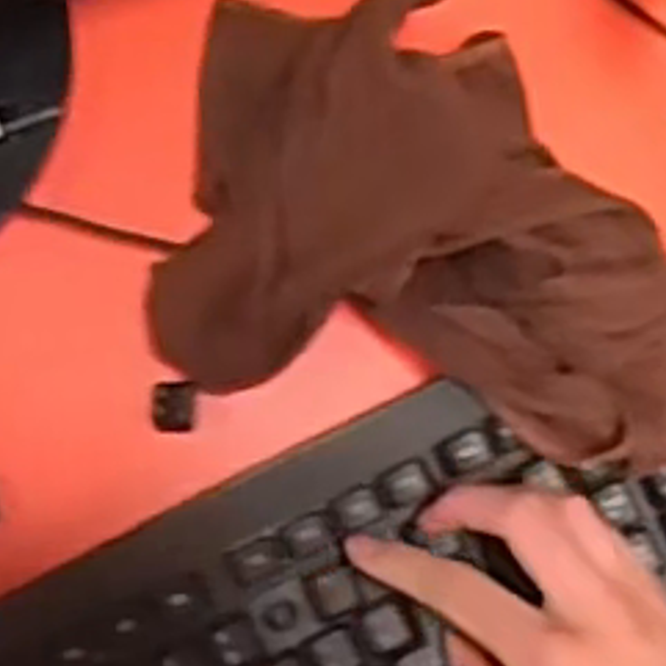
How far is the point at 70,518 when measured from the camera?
544 mm

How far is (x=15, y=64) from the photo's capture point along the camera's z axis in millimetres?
560

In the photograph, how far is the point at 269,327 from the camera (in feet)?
1.696

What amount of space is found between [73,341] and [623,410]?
192 millimetres

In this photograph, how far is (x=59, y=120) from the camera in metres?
0.564

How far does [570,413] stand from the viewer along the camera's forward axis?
52.9cm

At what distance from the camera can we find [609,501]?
0.539 m

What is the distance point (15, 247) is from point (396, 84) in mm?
156

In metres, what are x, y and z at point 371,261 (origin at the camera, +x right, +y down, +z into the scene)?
(0.013, -0.023, 0.507)

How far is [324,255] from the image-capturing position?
509mm

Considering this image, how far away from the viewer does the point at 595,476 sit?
54.2cm

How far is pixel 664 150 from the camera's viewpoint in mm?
596

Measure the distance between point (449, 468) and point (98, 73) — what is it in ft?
0.619

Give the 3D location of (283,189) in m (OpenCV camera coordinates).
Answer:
(-0.016, -0.046, 0.508)

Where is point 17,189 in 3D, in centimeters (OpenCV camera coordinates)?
(-11.0, -5.0, 55.8)

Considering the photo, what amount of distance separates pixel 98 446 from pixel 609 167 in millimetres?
219

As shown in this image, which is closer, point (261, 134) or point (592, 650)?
point (592, 650)

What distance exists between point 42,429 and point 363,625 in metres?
0.131

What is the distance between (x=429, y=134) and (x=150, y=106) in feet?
0.428

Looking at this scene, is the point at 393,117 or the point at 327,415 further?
the point at 327,415
